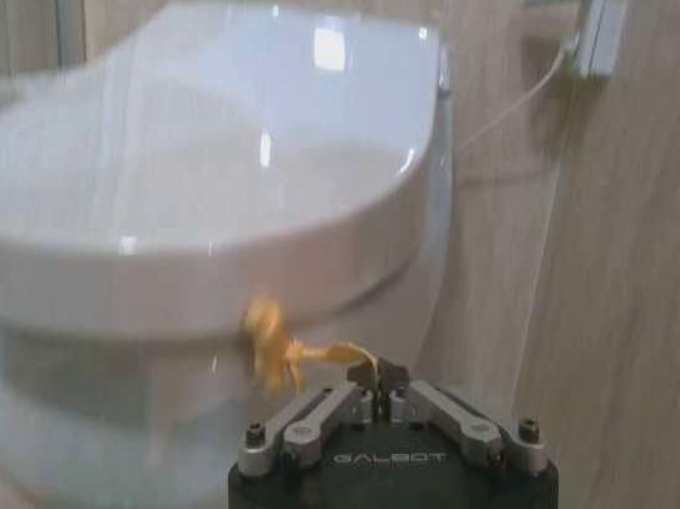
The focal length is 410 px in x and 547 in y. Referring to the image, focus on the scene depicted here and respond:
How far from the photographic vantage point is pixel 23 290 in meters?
0.182

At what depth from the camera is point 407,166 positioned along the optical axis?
30.5 cm

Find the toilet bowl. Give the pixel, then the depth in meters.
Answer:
(84, 436), 0.201 meters

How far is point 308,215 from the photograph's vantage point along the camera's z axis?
230 mm

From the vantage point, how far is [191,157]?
0.952 ft

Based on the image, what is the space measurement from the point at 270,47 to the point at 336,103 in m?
0.140

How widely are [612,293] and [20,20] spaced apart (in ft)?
3.765

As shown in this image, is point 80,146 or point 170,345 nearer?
point 170,345

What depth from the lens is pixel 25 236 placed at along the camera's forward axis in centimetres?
18.1

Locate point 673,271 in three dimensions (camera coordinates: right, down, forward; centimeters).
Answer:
(37.8, 1.5, 43.7)

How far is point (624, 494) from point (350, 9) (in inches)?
30.21

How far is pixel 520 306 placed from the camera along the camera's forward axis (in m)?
0.857

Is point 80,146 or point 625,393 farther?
point 625,393

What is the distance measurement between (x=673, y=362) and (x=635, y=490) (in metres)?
0.124

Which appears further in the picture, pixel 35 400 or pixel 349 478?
pixel 35 400

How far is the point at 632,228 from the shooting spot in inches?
20.65

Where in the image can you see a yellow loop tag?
[272, 346]

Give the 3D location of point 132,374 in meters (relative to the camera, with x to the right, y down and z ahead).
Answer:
(-0.097, 0.042, 0.194)

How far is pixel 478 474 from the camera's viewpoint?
0.115 metres
